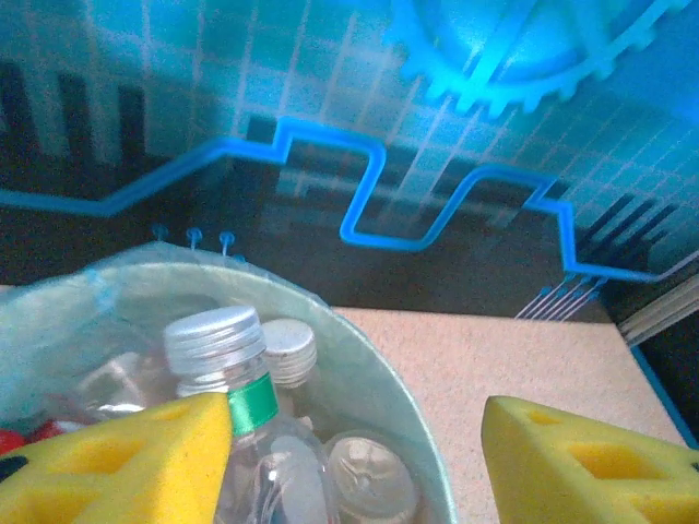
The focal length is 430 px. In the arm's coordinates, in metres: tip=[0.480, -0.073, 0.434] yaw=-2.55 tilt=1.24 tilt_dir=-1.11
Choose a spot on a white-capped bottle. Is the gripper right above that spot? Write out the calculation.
White-capped bottle: at (270, 474)
Spot straight below the gripper: (258, 516)
Offset right in the picture ~ 0.001 m
Offset up in the picture ~ 0.015 m
Picture right, in the arm's axes = (cos(yaw), sin(yaw)) = (cos(-2.55), sin(-2.55)) = (-0.830, -0.558)
Picture up, in the arm's axes = (-sin(yaw), cos(yaw)) = (0.558, -0.830)
Move = offset right * picture right + offset up * picture up = 0.001 * (-0.830, -0.558) + 0.015 * (0.558, -0.830) = (0.008, -0.013) m
Goal = tip + move = (0.480, -0.073) + (0.008, -0.013) = (0.488, -0.086) m
Distance to move = sqrt(0.008**2 + (-0.013)**2) = 0.015 m
Lined up (within 0.02 m)? 0.015 < 0.02, so yes
